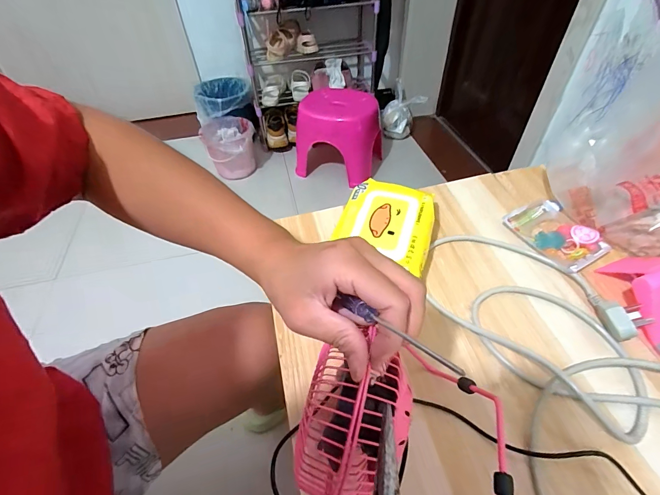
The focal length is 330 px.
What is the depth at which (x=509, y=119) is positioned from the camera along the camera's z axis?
1445 millimetres

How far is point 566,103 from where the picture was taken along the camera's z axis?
763mm

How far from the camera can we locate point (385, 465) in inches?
6.19

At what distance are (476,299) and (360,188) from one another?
190 millimetres

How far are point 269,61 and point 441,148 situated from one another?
898 millimetres

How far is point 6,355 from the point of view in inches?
7.52

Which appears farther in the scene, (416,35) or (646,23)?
(416,35)

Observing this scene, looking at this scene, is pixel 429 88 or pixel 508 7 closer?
pixel 508 7

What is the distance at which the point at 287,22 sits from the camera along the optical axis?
1292mm

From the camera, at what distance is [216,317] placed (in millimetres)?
397

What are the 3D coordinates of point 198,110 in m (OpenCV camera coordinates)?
(-0.561, -0.587, 1.427)

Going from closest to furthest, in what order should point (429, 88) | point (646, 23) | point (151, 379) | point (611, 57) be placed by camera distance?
point (151, 379) < point (646, 23) < point (611, 57) < point (429, 88)

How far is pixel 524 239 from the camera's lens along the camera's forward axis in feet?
1.35

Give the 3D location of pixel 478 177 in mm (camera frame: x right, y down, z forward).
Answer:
(226, -106, 506)

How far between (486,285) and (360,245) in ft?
0.78

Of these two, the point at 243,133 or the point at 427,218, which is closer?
the point at 427,218

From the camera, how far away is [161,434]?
1.253 ft

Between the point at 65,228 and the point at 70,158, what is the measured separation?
1.03 metres

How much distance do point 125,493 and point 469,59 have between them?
5.969 ft

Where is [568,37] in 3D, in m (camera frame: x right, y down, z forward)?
(0.523, -0.460, 0.731)

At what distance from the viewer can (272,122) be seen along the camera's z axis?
4.949 ft

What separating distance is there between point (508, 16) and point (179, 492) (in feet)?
6.14

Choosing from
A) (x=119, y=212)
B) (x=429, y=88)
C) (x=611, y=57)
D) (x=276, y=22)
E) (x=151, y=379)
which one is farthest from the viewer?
(x=429, y=88)
